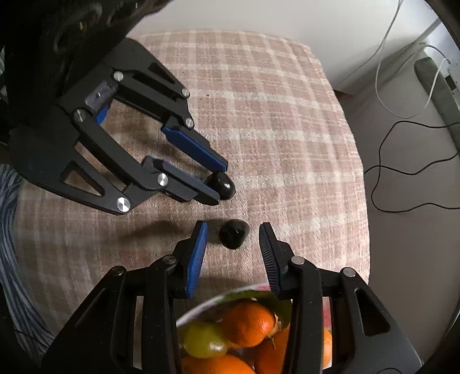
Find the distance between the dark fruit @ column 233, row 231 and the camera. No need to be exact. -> ~5 inches
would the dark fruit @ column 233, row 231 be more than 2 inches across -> Nope
